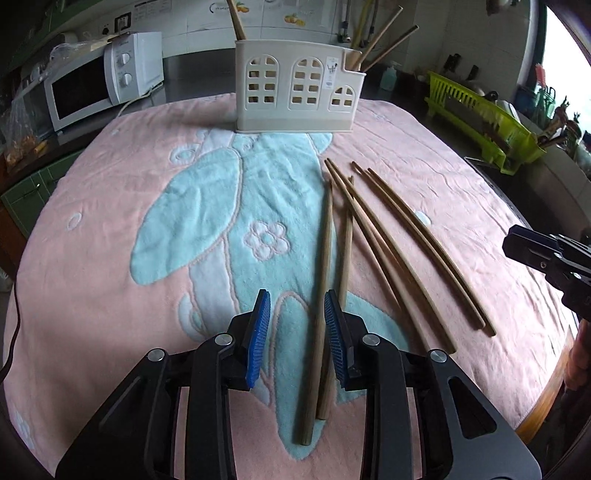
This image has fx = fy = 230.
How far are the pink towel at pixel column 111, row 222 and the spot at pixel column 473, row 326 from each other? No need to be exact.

361 mm

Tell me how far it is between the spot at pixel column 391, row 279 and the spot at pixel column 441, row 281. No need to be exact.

58 mm

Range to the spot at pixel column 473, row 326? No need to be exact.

148 mm

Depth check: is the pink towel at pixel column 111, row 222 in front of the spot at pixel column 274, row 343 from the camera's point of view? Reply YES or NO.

NO

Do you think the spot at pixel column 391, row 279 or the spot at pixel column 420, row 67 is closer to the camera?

the spot at pixel column 391, row 279

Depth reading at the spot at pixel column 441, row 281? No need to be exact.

177 mm

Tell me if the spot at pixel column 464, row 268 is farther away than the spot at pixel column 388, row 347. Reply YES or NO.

YES

